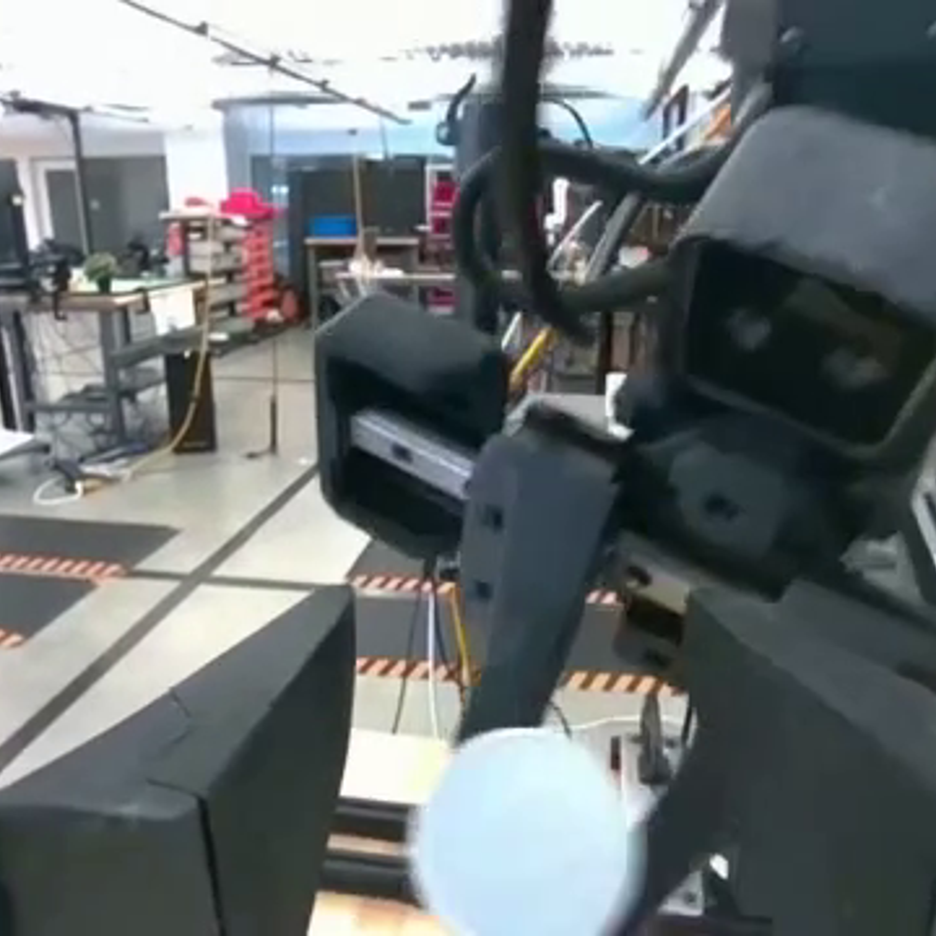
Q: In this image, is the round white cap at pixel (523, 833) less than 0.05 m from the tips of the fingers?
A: Yep
